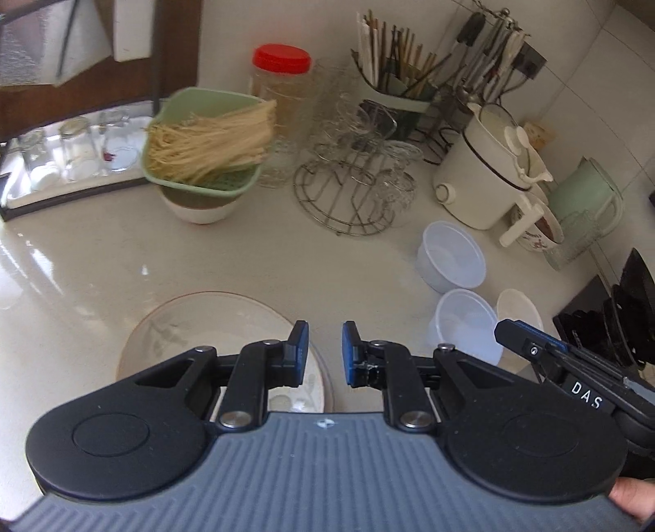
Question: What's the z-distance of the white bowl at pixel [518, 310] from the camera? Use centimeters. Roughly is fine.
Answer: I'd estimate 44 cm.

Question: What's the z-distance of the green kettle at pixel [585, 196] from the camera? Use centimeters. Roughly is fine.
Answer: I'd estimate 58 cm.

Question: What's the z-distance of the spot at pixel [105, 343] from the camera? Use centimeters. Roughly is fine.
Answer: I'd estimate 25 cm.

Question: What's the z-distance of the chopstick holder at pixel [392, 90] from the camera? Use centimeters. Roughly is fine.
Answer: I'd estimate 48 cm.

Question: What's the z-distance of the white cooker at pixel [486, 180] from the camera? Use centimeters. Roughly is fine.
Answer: I'd estimate 47 cm.

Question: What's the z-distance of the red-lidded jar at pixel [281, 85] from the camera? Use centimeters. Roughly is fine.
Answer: I'd estimate 39 cm.

